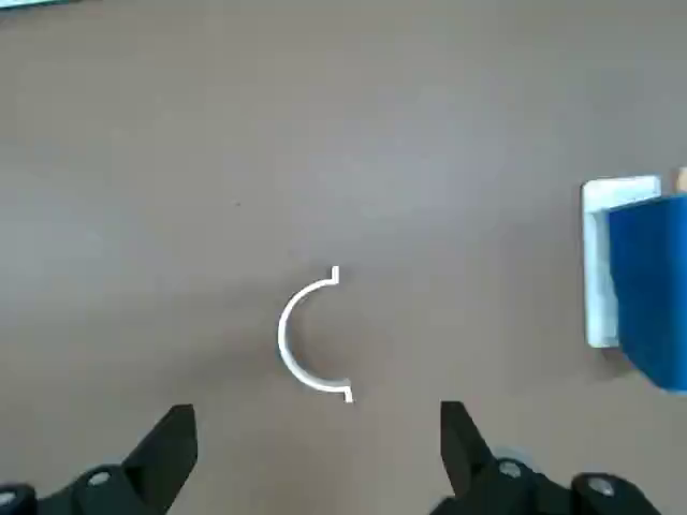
depth of point 267,384:
57.8 centimeters
depth at point 541,210:
55.1 centimeters
distance point 167,347 to point 147,455:
51.3 centimeters
camera range to point 167,347:
57.8 centimeters
true distance point 356,79 to point 267,384:
43.1 centimeters
depth at point 147,455:
10.9 centimeters
point 356,79 to point 181,409 depth separation:
41.4 centimeters
camera range to point 599,50:
54.3 centimeters
